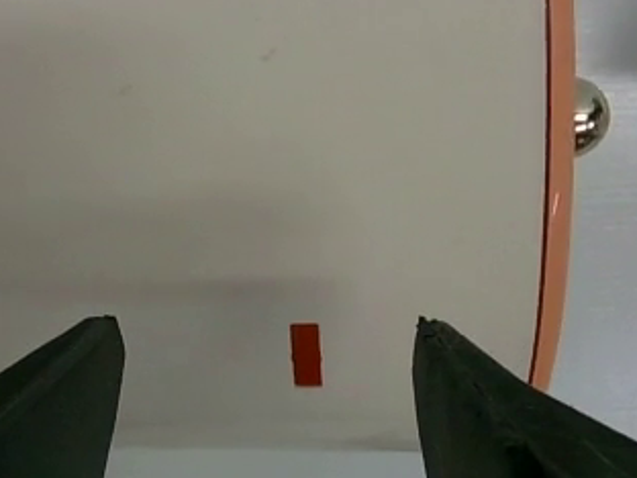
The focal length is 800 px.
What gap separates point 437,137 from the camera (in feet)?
0.589

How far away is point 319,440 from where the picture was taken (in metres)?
0.221

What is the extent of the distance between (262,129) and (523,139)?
0.191 feet

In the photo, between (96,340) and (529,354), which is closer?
(96,340)

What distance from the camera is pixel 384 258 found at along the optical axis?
0.185 meters

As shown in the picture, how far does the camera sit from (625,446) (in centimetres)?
8.7

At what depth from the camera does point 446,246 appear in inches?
7.24

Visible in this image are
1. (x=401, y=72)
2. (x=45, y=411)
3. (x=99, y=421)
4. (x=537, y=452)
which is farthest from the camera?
(x=401, y=72)

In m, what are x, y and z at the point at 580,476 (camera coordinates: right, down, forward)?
(0.025, 0.022, 0.075)

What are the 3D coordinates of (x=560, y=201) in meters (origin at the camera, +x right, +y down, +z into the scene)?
(0.054, -0.009, 0.182)

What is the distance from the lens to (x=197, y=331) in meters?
0.195

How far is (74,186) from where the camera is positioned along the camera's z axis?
0.184m

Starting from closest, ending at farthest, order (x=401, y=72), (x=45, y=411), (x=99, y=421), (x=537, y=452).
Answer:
(x=537, y=452), (x=45, y=411), (x=99, y=421), (x=401, y=72)

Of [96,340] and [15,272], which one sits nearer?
[96,340]

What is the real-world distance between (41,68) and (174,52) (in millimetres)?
31

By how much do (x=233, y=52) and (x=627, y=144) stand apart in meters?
0.309

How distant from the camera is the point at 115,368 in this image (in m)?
0.145

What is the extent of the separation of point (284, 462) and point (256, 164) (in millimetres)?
320

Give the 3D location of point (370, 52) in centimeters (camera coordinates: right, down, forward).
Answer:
(1.2, -4.2, 17.9)

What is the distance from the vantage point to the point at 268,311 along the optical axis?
0.192m

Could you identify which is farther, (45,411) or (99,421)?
(99,421)

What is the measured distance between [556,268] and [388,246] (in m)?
0.039
